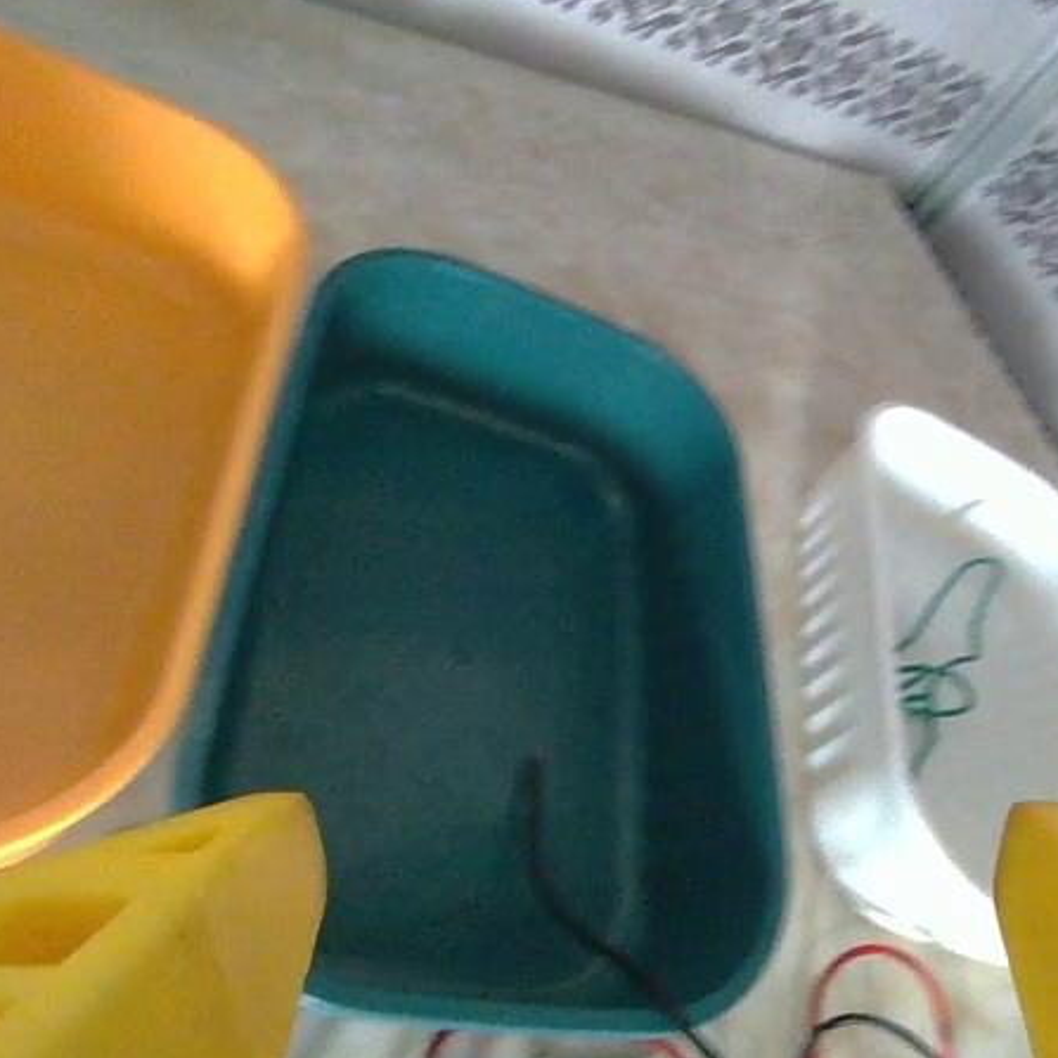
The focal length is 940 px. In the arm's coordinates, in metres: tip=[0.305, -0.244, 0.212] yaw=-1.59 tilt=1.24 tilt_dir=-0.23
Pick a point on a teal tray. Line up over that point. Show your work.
Teal tray: pixel (491, 576)
Going straight down, the gripper lands: below the picture
Gap right in the picture ≈ 0.045 m
Gap up in the picture ≈ 0.172 m
Picture right, in the arm's axes = (cos(yaw), sin(yaw)) = (cos(-1.59), sin(-1.59)) = (-0.019, -1.000)
Picture up, in the arm's axes = (-sin(yaw), cos(yaw)) = (1.000, -0.019)
Move = gap right · picture right + gap up · picture up = 0.045 · (-0.019, -1.000) + 0.172 · (1.000, -0.019) = (0.171, -0.048) m
Target = tip + move = (0.305, -0.244) + (0.171, -0.048) = (0.476, -0.292) m
Distance to move = √(0.171² + (-0.048)²) = 0.178 m
Lined up already (within 0.02 m)? 0.178 ≥ 0.02, so no
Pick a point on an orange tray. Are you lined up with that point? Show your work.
Orange tray: pixel (107, 252)
Going straight down, the gripper lands: below the picture
Gap right in the picture ≈ -0.117 m
Gap up in the picture ≈ 0.245 m
Picture right, in the arm's axes = (cos(yaw), sin(yaw)) = (cos(-1.59), sin(-1.59)) = (-0.019, -1.000)
Picture up, in the arm's axes = (-sin(yaw), cos(yaw)) = (1.000, -0.019)
Move = gap right · picture right + gap up · picture up = -0.117 · (-0.019, -1.000) + 0.245 · (1.000, -0.019) = (0.247, 0.112) m
Target = tip + move = (0.305, -0.244) + (0.247, 0.112) = (0.552, -0.132) m
Distance to move = √(0.247² + 0.112²) = 0.271 m
Lined up (within 0.02 m)? 0.271 ≥ 0.02, so no
